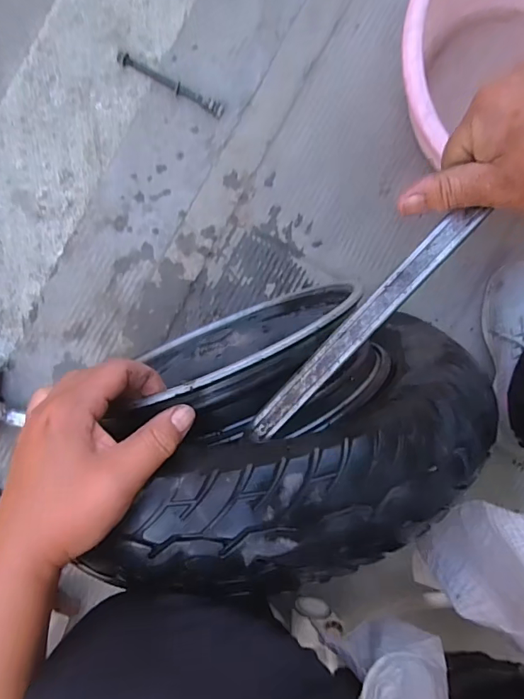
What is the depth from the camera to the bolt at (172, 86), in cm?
60.4
